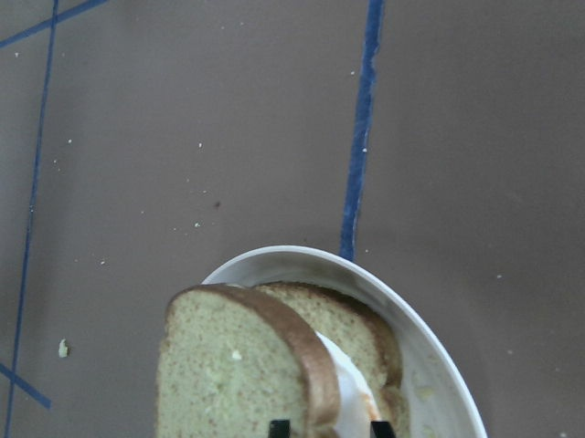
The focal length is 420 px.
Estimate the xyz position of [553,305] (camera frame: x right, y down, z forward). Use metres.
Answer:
(0.106, 0.036, 0.172)

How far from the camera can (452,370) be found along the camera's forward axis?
0.178 metres

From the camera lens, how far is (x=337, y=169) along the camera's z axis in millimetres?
238

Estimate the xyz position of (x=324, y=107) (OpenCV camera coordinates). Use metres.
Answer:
(0.018, -0.065, 0.247)

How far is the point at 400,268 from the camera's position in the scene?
21.2cm

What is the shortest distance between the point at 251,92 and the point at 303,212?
0.304ft

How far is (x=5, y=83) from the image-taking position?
550 millimetres

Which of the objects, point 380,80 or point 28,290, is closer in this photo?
point 380,80

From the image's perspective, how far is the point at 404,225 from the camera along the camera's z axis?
0.697 feet

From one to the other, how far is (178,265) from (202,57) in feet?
0.515

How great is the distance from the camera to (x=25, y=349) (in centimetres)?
46.1

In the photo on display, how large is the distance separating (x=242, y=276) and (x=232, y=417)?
8.5 centimetres

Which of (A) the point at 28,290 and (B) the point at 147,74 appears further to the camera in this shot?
(A) the point at 28,290

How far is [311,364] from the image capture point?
6.50 inches

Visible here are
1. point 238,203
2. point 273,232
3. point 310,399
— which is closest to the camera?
point 310,399

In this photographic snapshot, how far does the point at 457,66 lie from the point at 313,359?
5.95 inches

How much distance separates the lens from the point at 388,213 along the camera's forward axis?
8.59 inches

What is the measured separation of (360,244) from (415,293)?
0.038 metres

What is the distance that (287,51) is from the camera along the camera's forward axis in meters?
0.266

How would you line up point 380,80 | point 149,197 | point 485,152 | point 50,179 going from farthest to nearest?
point 50,179, point 149,197, point 380,80, point 485,152

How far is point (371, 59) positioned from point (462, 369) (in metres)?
0.163

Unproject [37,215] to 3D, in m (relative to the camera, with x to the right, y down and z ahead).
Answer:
(-0.283, -0.002, 0.465)
